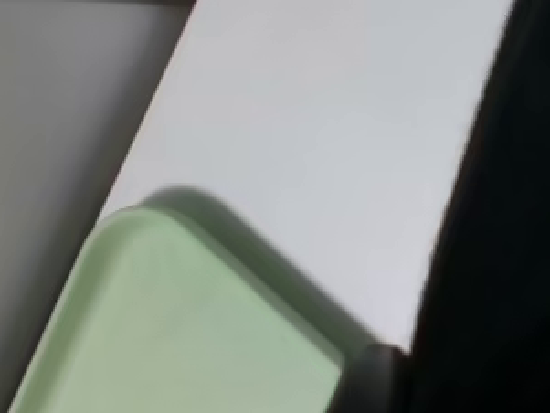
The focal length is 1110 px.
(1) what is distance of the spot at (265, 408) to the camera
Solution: The spot at (265, 408) sits about 0.369 meters away.
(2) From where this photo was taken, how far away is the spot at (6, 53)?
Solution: Looks like 0.340 meters.
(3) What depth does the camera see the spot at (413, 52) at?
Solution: Roughly 0.322 meters from the viewpoint.
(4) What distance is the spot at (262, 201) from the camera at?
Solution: Maybe 0.364 meters.
